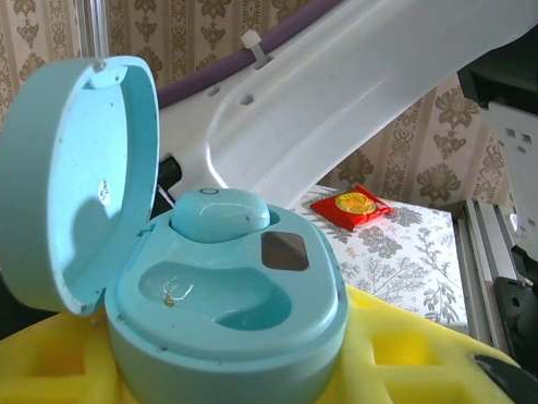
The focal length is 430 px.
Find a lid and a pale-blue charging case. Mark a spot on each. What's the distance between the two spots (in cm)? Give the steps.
Lid: at (78, 145), depth ≈ 8.3 cm
Pale-blue charging case: at (221, 292), depth ≈ 7.5 cm
Gap in the image plane ≈ 3.8 cm
Depth gap = 8.3 - 7.5 = 0.8 cm
Total distance = √(gap in the image plane² + depth gap²) = √(3.8² + 0.8²) = 3.9 cm
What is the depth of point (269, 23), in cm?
72.6
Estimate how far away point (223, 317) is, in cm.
7.0
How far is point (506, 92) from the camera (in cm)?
25.2
